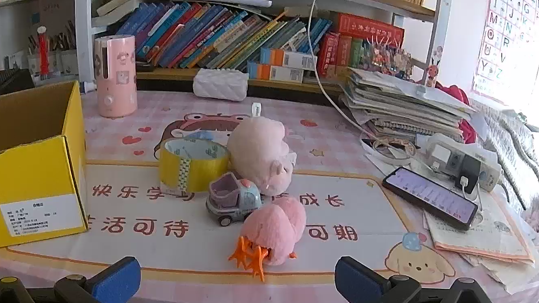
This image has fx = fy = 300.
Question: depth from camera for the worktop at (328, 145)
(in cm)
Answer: 54cm

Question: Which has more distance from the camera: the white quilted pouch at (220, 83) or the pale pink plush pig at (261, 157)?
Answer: the white quilted pouch

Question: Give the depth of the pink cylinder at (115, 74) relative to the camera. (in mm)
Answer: 522mm

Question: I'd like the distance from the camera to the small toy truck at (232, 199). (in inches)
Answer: 13in

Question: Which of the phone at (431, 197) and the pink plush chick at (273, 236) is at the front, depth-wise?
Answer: the pink plush chick

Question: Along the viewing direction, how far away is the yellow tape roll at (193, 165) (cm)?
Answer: 35cm

